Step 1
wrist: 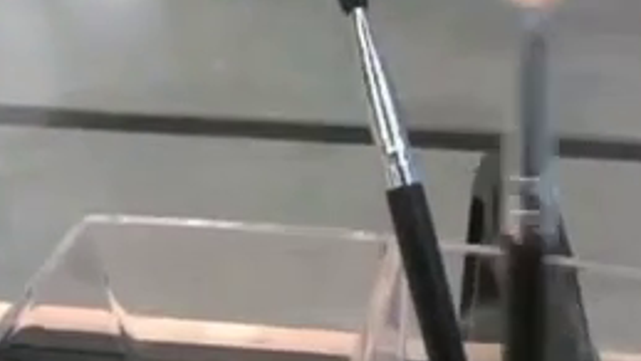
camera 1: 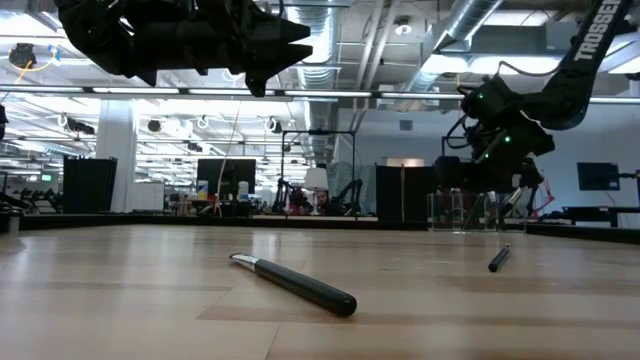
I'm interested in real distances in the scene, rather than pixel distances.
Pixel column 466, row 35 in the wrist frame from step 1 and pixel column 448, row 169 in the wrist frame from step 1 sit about 0.60 metres from each other.
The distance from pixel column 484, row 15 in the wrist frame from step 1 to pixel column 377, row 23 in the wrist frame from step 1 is 0.30 metres.
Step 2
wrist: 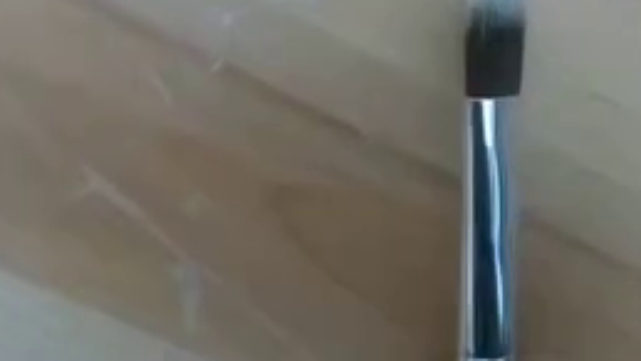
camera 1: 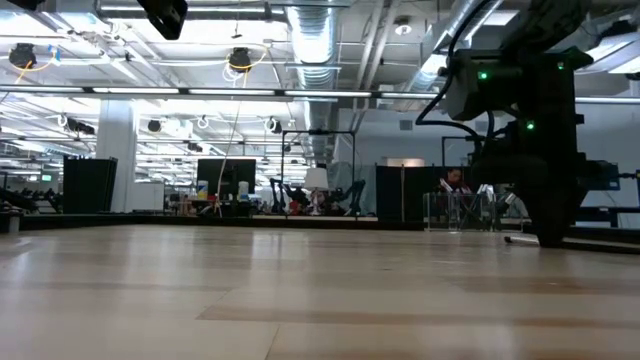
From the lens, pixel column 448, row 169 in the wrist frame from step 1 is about 1.69 metres away.
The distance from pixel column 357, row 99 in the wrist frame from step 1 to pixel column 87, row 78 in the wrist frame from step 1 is 0.66 metres.
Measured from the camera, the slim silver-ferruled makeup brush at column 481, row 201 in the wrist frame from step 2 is 0.09 metres away.
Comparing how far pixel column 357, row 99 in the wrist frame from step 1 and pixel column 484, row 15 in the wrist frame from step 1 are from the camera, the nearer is pixel column 357, row 99 in the wrist frame from step 1.
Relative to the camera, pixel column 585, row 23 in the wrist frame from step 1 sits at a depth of 2.20 metres.
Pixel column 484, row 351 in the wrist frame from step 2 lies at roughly 0.09 metres from the camera.
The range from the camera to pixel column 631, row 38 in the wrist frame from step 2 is 0.09 metres.
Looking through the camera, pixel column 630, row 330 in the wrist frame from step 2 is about 0.10 metres away.
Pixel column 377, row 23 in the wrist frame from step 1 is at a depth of 2.23 metres.
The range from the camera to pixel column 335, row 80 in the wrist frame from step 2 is 0.09 metres.
